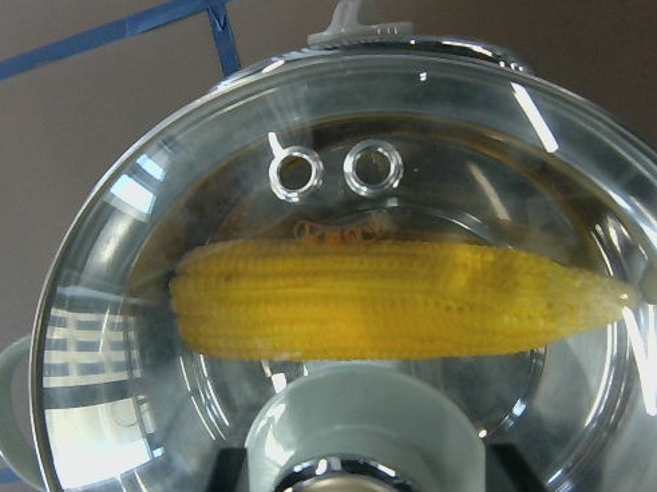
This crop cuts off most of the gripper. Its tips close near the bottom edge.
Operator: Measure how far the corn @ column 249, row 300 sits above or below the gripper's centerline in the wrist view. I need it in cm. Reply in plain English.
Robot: Looks like 3.0 centimeters up.
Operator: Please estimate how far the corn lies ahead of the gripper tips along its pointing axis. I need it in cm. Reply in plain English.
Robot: Roughly 9.0 centimeters ahead of the tips.
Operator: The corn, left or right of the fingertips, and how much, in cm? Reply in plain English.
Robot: Should be 4.0 centimeters left.
